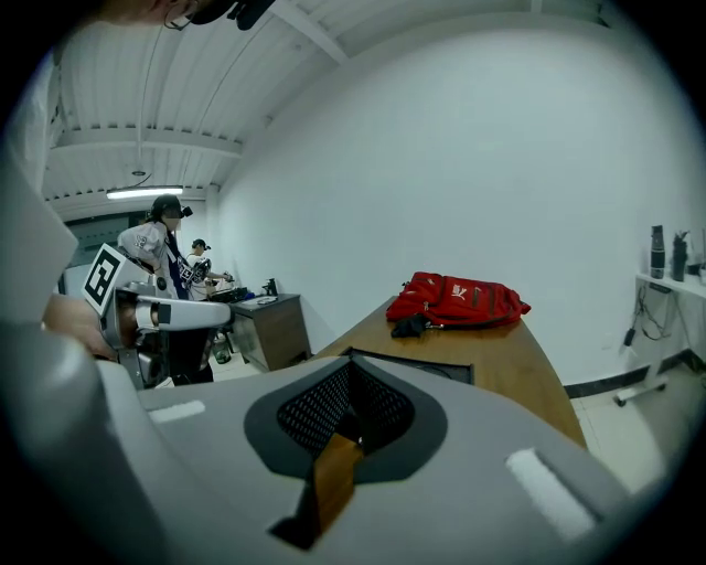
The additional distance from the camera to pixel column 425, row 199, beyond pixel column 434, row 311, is ten inches.
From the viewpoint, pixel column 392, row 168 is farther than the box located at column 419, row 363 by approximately twenty-three inches.
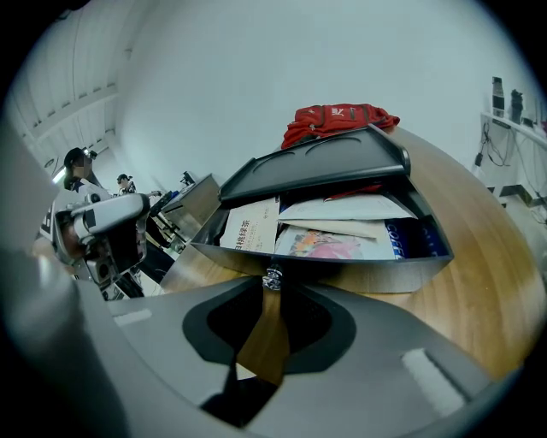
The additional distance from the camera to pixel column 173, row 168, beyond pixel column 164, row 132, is seventeen inches.
